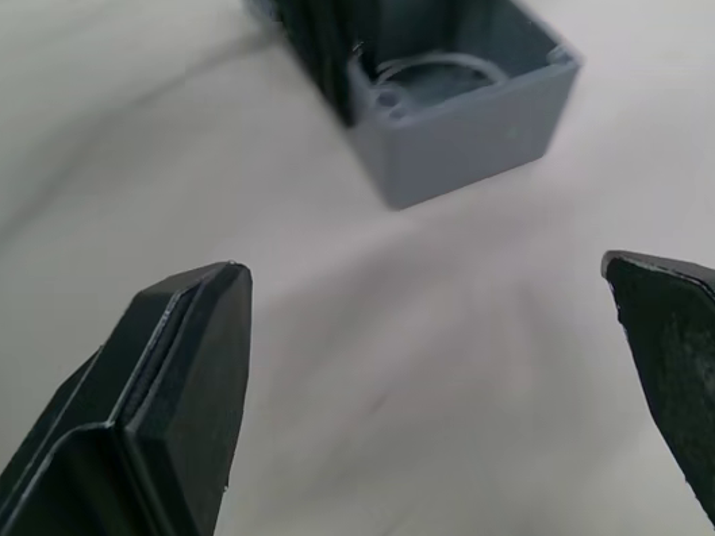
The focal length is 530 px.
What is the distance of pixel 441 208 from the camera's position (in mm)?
191

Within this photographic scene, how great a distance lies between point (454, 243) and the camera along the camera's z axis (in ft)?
0.595

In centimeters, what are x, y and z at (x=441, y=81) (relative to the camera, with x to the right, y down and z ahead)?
(3.6, -7.9, 22.3)

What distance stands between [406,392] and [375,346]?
1.7 cm

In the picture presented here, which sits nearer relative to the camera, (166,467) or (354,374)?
(166,467)

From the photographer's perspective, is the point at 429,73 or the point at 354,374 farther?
the point at 429,73

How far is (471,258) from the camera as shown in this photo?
0.177 m

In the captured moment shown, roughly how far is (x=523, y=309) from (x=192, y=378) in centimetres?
11.9

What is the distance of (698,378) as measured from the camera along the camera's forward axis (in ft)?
0.241

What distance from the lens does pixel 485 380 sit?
150mm

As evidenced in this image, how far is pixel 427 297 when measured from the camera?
169mm

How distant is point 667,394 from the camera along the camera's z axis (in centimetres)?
8.2

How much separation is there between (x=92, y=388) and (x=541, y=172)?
176 millimetres

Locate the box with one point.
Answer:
(460, 97)

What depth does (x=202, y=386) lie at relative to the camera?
0.230 feet

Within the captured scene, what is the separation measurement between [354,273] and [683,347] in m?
0.111

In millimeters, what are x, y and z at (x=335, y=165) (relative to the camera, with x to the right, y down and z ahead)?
(-8, -39, 203)
